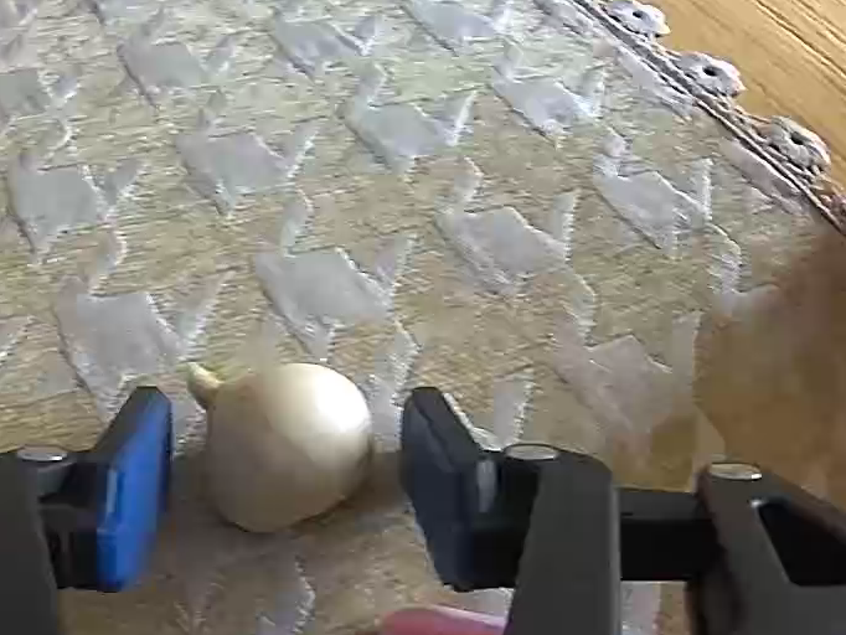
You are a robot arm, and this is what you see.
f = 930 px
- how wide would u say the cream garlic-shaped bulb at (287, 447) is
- 2.9 centimetres
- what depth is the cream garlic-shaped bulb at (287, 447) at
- 14.7 centimetres
